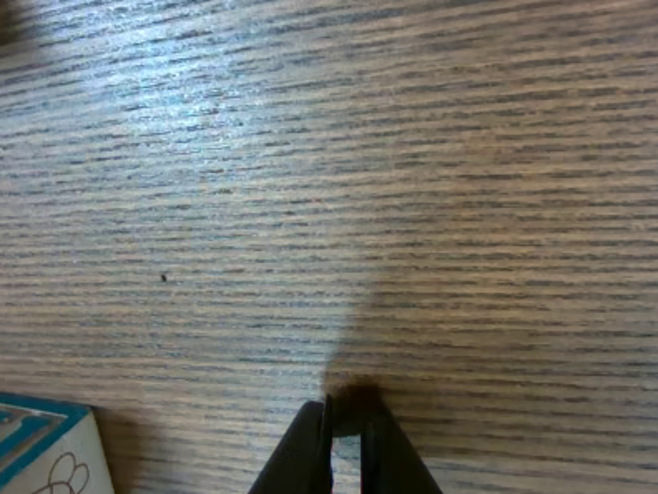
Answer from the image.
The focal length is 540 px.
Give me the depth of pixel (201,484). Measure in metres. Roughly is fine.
0.12 metres
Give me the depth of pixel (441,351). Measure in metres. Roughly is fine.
0.09 metres
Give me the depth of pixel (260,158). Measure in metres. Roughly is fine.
0.09 metres
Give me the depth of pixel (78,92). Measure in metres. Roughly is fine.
0.09 metres
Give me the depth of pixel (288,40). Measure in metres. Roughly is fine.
0.08 metres
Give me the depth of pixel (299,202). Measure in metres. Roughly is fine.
0.09 metres
